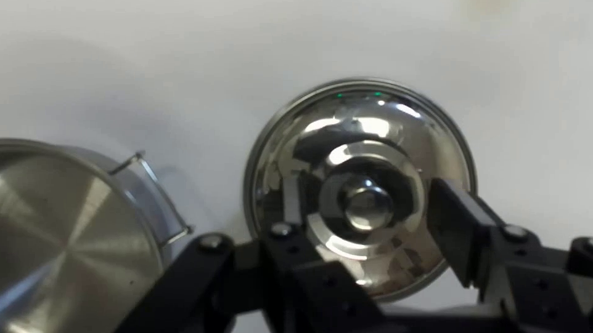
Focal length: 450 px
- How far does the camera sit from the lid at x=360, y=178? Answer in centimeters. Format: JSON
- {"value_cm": 17.4}
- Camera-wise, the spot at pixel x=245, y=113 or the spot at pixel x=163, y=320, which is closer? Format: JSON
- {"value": "spot at pixel x=163, y=320"}
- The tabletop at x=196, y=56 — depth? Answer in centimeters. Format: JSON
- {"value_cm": 18.1}
